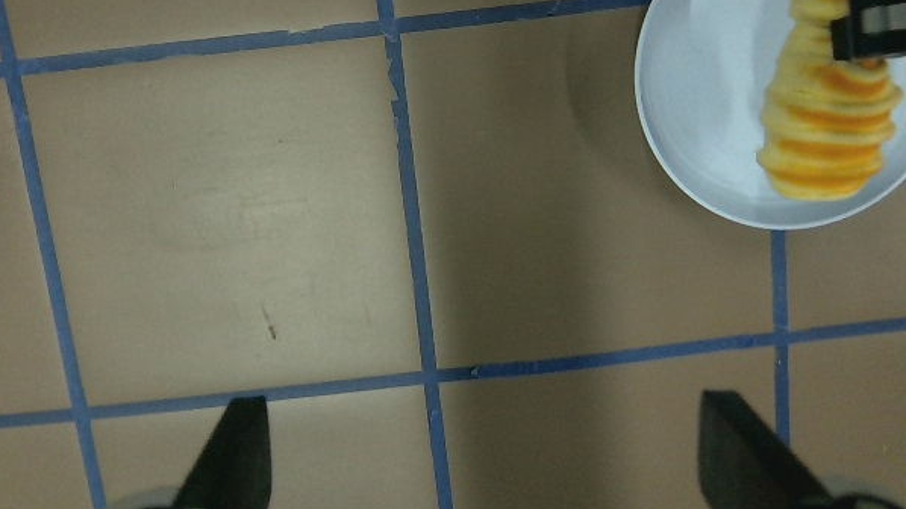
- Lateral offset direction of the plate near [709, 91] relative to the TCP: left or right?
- right
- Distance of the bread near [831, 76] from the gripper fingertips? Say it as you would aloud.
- eleven inches
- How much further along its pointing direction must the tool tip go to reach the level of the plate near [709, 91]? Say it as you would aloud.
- twelve inches
